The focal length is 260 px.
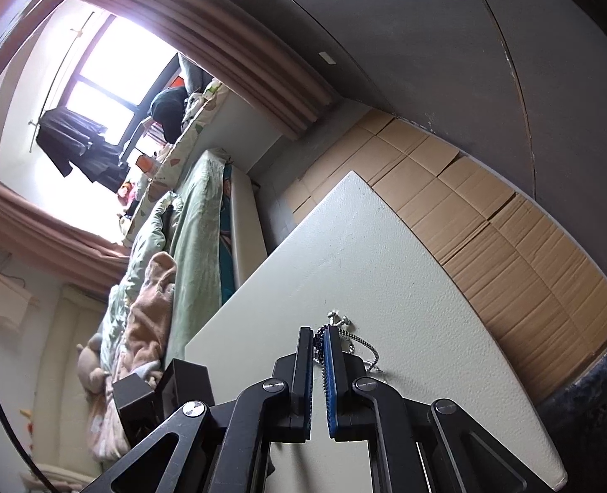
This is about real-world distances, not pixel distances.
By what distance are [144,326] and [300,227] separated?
520mm

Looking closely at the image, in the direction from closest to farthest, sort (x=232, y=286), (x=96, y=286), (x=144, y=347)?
(x=144, y=347)
(x=232, y=286)
(x=96, y=286)

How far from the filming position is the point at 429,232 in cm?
67.6

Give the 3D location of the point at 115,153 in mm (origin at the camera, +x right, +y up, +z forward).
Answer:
(-1759, 910, 1829)

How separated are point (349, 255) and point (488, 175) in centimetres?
64.9

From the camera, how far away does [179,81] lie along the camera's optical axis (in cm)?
184.5

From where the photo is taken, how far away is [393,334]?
0.583 ft

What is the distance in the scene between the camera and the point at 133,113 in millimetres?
1964

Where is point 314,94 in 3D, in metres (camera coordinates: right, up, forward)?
(0.058, 0.960, 1.421)

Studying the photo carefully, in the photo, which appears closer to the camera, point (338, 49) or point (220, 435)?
point (220, 435)

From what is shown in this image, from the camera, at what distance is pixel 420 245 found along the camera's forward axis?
7.60 inches

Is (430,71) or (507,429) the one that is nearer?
(507,429)

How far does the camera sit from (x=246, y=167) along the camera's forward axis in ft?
5.761

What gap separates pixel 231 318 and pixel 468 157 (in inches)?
31.99

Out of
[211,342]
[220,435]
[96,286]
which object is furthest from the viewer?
[96,286]

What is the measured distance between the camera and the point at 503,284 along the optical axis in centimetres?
46.0

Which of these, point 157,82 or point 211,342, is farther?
point 157,82

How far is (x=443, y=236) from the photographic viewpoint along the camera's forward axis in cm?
63.8

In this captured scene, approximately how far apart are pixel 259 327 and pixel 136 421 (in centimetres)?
20.2

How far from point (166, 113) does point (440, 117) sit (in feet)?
6.084

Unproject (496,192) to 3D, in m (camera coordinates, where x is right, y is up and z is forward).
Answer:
(0.531, 0.164, 0.560)

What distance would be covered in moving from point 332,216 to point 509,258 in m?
0.493

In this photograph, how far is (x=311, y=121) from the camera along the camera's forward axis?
1501 millimetres
